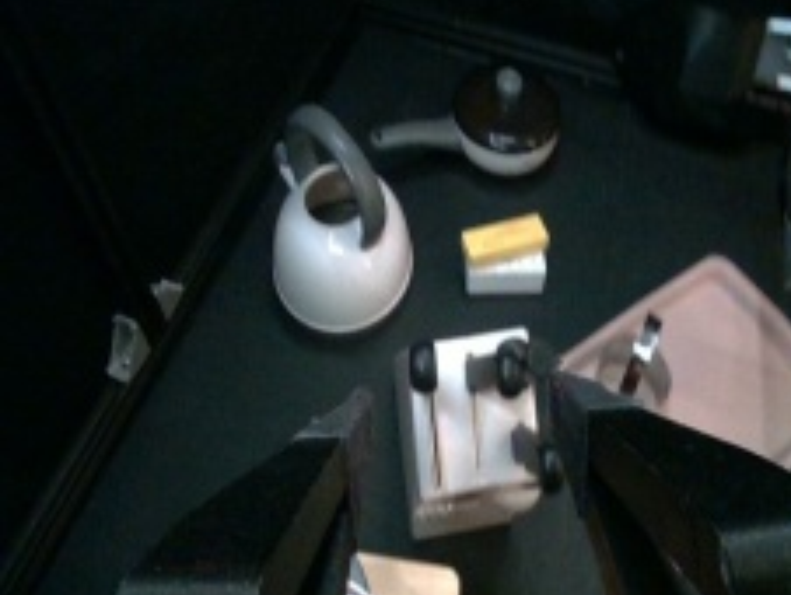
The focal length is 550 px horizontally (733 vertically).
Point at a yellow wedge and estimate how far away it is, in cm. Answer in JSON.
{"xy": [516, 253], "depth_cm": 47.8}
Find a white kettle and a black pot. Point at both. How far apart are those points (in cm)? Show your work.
White kettle: pixel (344, 246), depth ≈ 42.8 cm
Black pot: pixel (509, 106), depth ≈ 54.5 cm
Difference across the image ≈ 18.6 cm
Depth difference = 54.5 − 42.8 = 11.7 cm
Distance = √(difference across the image² + depth difference²) = √(18.6² + 11.7²) = 22.0 cm
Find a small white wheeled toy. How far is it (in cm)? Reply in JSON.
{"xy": [474, 428], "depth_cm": 30.0}
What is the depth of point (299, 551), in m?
0.09
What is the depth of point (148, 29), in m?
0.38
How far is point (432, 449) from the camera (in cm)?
30.1
